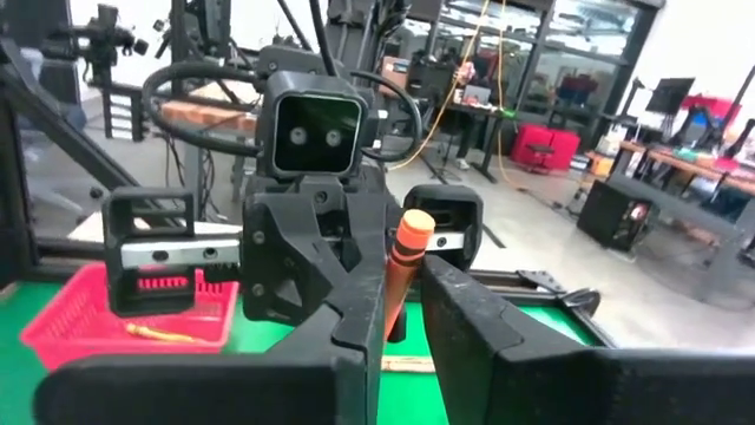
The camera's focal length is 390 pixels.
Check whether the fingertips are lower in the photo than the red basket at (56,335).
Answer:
no
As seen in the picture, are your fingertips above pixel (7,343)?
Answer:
yes
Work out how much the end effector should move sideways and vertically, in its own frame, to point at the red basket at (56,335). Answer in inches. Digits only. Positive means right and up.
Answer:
(-11.3, -6.5)
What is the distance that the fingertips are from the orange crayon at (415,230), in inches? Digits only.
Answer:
0.7
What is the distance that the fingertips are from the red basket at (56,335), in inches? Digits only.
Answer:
14.8
